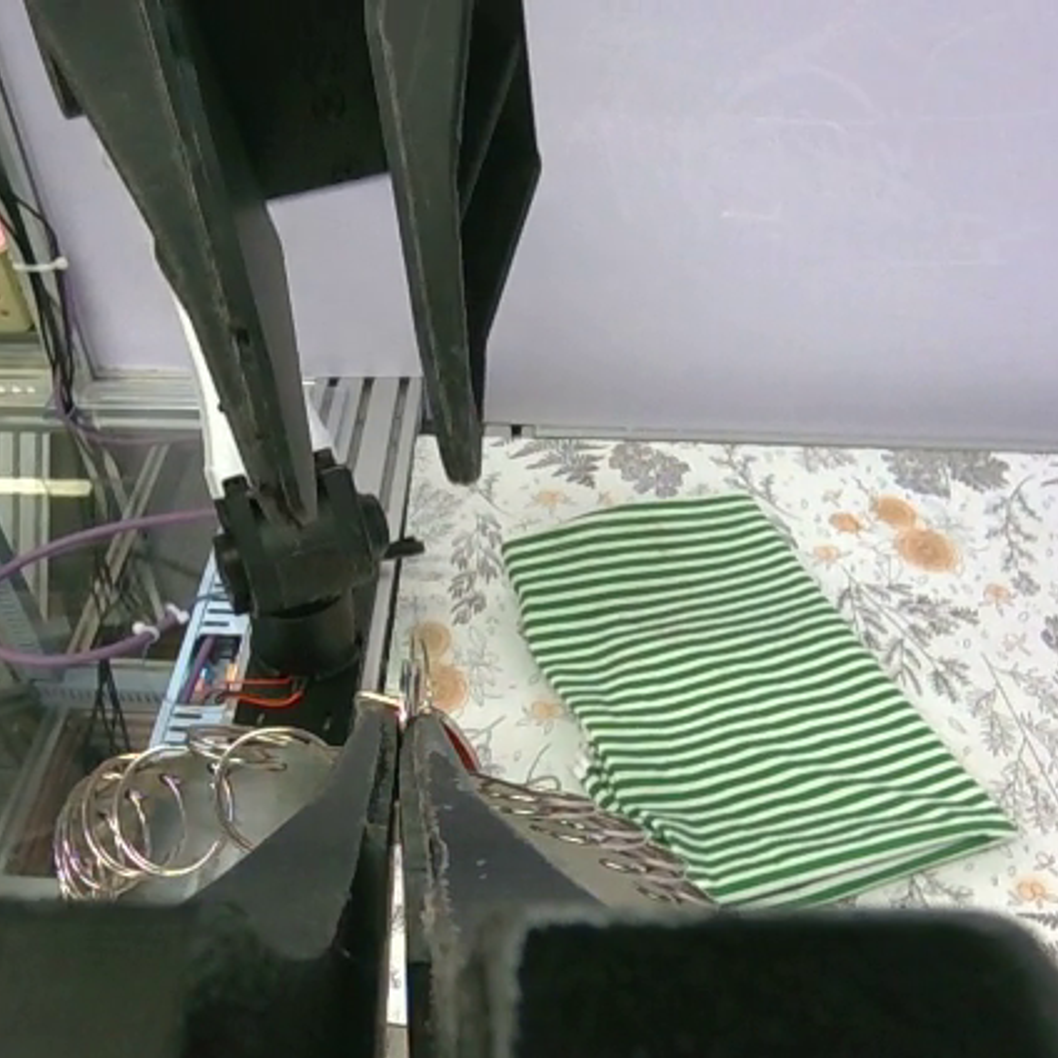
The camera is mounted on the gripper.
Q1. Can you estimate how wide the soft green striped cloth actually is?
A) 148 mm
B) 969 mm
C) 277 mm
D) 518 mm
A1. C

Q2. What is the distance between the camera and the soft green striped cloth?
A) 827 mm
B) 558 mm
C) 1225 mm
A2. B

